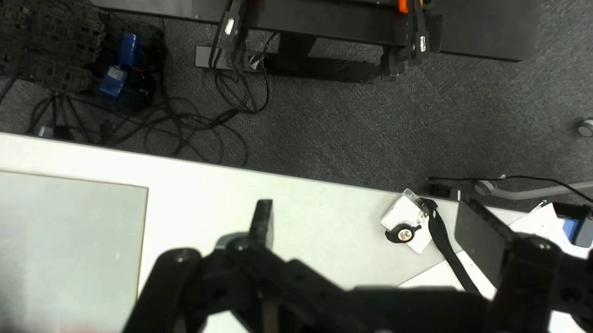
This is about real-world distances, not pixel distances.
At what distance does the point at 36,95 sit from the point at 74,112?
0.15 m

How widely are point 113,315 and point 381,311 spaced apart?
1.845ft

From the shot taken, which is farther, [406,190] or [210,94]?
[210,94]

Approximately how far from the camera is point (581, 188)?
3.283ft

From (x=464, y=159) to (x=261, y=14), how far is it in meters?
1.10

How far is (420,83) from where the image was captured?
126.5cm

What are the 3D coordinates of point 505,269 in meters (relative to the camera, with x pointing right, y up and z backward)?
(0.058, -0.029, -0.095)

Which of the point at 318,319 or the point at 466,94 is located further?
the point at 466,94

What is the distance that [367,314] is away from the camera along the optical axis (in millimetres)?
76

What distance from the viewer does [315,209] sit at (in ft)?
1.70

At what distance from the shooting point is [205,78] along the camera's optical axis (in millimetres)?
1230

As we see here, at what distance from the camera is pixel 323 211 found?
51.8cm

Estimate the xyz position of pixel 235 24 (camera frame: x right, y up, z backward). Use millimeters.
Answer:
(-75, 174, -413)

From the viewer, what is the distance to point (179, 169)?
1.666 ft

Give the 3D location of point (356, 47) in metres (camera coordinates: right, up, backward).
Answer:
(0.215, 0.431, -1.220)

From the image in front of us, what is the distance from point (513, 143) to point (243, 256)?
143.7 cm

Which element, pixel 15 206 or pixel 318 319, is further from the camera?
pixel 15 206

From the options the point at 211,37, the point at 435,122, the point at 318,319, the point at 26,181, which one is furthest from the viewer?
the point at 435,122

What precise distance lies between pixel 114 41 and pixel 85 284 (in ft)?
2.51

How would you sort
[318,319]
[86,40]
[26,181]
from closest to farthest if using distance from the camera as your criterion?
[318,319] < [26,181] < [86,40]

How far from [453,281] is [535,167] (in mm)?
997

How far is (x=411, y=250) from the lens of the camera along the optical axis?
534 mm

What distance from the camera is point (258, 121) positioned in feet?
4.17
